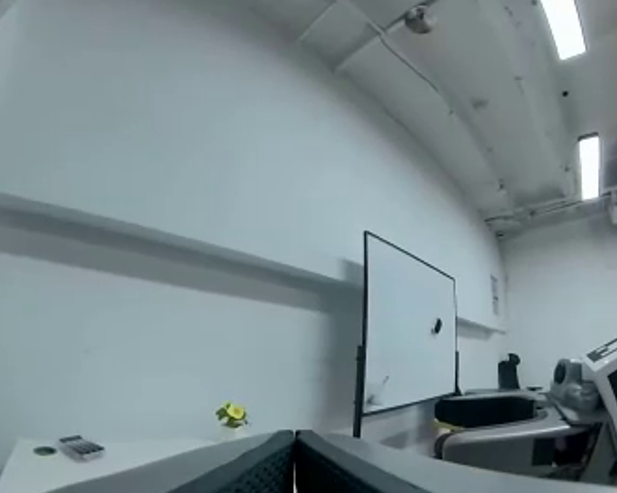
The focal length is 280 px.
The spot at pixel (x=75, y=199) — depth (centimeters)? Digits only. 72.1
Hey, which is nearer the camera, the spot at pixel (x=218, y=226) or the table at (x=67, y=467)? table at (x=67, y=467)
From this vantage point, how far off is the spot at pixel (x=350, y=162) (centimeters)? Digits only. 178.2
